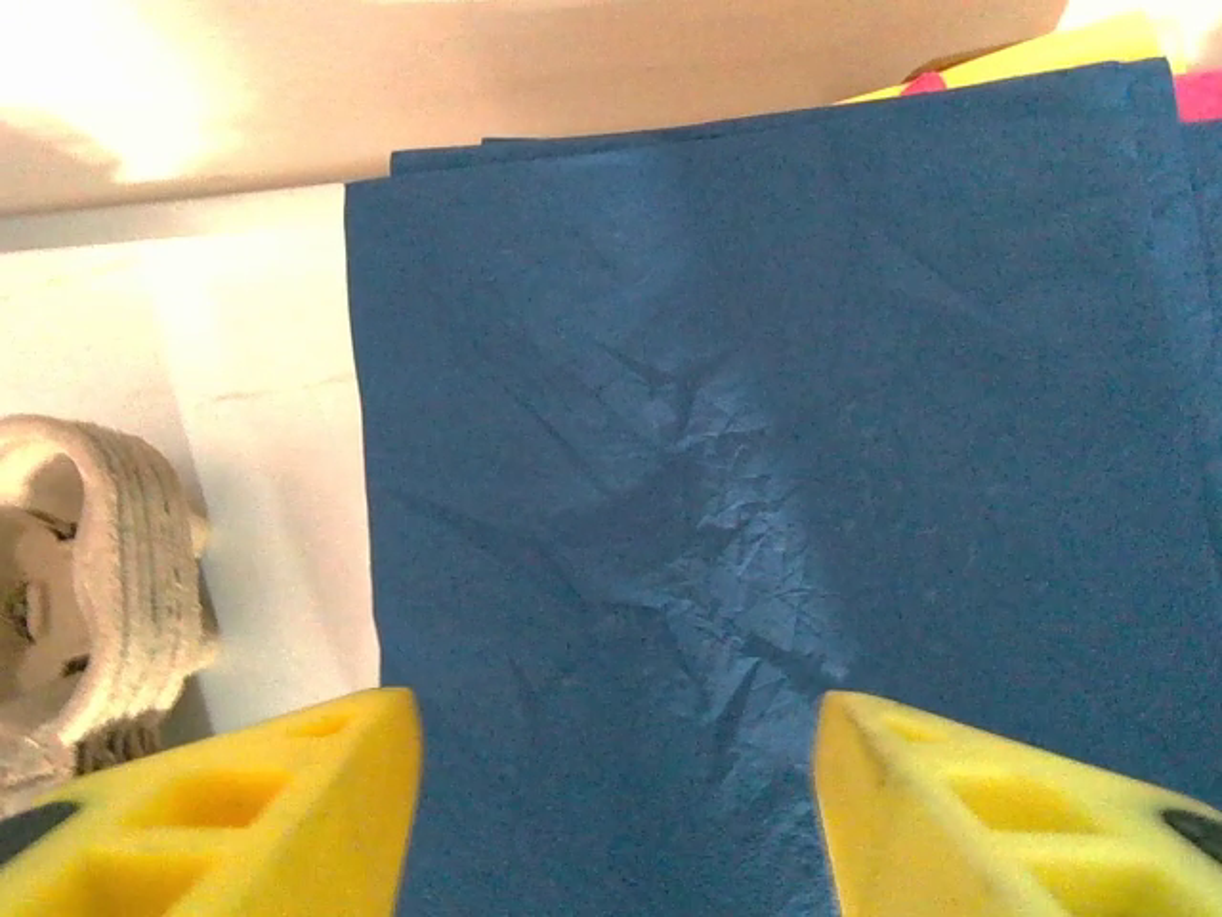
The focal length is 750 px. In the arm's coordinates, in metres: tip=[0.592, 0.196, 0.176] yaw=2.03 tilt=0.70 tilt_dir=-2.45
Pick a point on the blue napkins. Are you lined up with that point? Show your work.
Blue napkins: at (764, 440)
Spot straight below the gripper: (684, 676)
Error right in the image ≈ 0.021 m
Error up in the image ≈ 0.056 m
Image right, in the arm's axes = (cos(yaw), sin(yaw)) = (cos(2.03), sin(2.03)) = (-0.443, 0.896)
Image up, in the arm's axes = (-sin(yaw), cos(yaw)) = (-0.896, -0.443)
Move = error right × image right + error up × image up = 0.021 × (-0.443, 0.896) + 0.056 × (-0.896, -0.443) = (-0.059, -0.006) m
Goal = tip + move = (0.592, 0.196) + (-0.059, -0.006) = (0.533, 0.190) m
Distance to move = √((-0.059)² + (-0.006)²) = 0.059 m
Lined up (within 0.02 m)? 0.059 ≥ 0.02, so no
